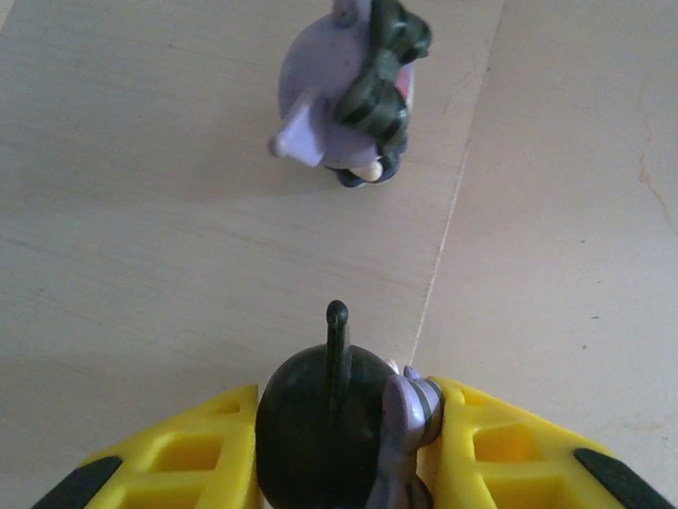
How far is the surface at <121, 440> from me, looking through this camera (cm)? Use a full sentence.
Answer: In camera coordinates, the surface at <121, 440> has a depth of 13.4 centimetres.
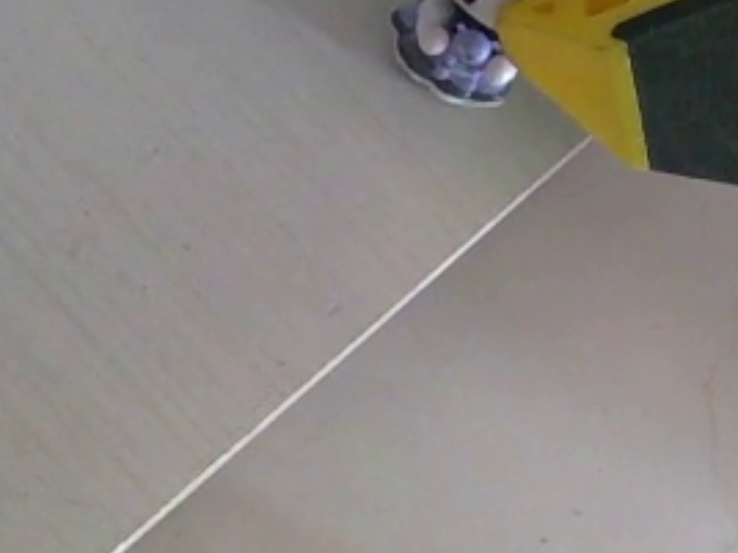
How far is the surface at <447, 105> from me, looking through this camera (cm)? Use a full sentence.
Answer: In camera coordinates, the surface at <447, 105> has a depth of 25.2 centimetres.
